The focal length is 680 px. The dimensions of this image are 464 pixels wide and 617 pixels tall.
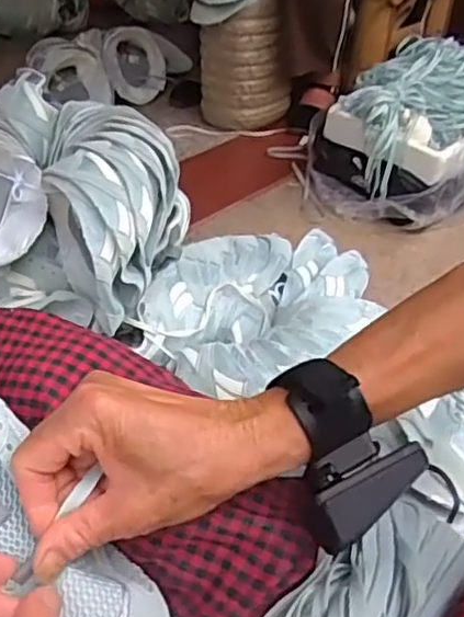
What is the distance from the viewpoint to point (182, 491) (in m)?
0.321

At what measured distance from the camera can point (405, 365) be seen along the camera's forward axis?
35.7cm

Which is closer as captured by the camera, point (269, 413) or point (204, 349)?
point (269, 413)

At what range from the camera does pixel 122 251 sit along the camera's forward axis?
803 millimetres

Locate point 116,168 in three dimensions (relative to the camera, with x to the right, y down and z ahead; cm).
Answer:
(-14.2, -17.1, 82.6)

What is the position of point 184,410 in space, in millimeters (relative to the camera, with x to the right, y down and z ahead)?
(-24, 50, 335)

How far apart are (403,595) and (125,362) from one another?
0.652ft

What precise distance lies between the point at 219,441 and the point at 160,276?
63.7 centimetres

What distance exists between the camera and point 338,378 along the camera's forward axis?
34.0cm

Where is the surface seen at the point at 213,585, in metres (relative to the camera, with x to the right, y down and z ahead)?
(-0.011, 0.152, 0.375)

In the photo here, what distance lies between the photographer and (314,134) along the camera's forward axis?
145.3 cm

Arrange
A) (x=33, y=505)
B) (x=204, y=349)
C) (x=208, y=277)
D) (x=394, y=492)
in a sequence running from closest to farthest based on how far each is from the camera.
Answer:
1. (x=33, y=505)
2. (x=394, y=492)
3. (x=204, y=349)
4. (x=208, y=277)

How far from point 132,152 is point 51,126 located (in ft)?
0.662

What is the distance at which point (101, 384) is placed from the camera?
328 mm

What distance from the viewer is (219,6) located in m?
1.419

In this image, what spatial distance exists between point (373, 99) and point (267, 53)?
1.086 feet

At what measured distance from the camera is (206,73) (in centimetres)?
157.3

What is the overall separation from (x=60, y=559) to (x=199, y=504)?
0.234 feet

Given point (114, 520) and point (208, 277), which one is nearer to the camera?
point (114, 520)

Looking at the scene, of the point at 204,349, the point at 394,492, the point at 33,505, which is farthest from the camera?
the point at 204,349

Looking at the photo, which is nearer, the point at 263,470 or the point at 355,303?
the point at 263,470

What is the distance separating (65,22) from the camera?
2173 millimetres

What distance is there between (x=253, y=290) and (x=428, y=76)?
0.683m
